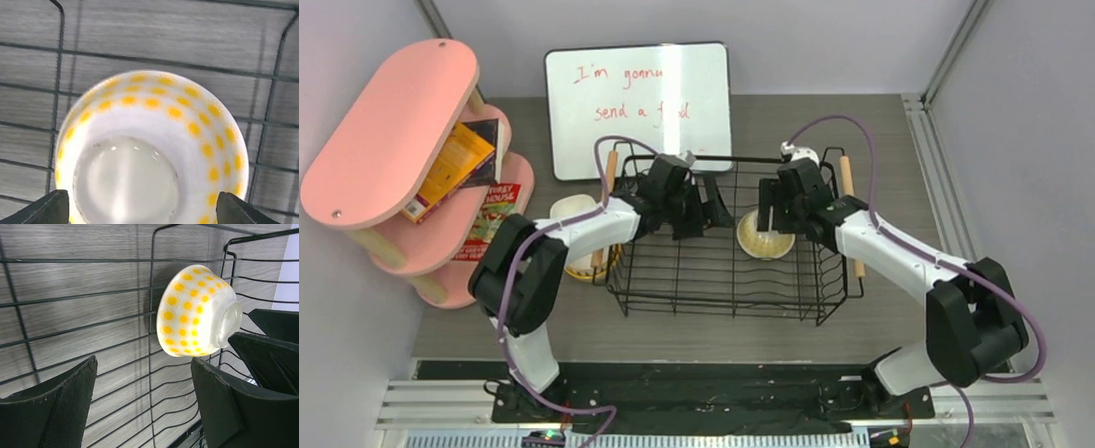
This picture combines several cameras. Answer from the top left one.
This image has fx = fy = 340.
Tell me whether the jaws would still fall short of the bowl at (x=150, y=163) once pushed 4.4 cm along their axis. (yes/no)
no

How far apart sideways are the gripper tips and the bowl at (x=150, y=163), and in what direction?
right 0.4 cm

